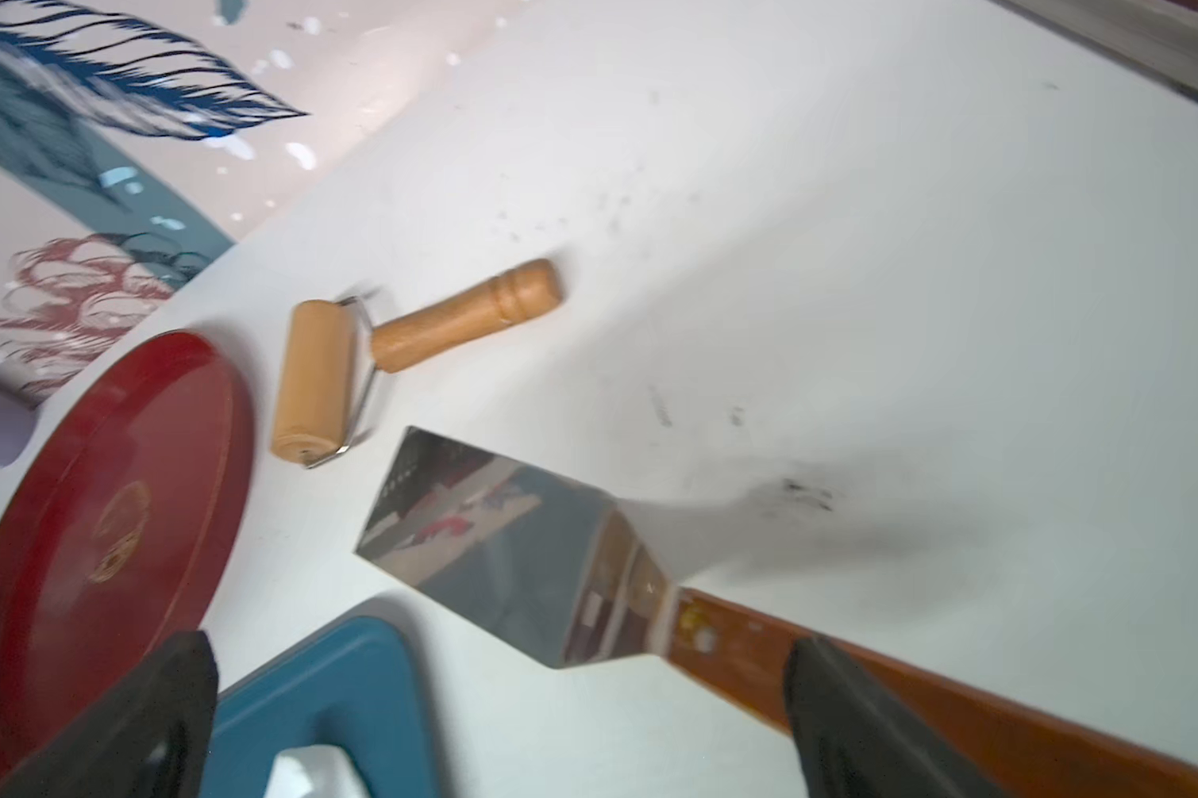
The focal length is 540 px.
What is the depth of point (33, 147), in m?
0.449
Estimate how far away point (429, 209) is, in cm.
39.9
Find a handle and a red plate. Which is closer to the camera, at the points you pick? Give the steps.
Handle: at (517, 296), depth ≈ 28.3 cm
Red plate: at (104, 560), depth ≈ 40.2 cm
Compare the depths: 28.3 < 40.2
Answer: handle
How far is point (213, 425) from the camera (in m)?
0.410
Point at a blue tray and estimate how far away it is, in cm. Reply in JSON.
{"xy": [337, 692], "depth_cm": 25.8}
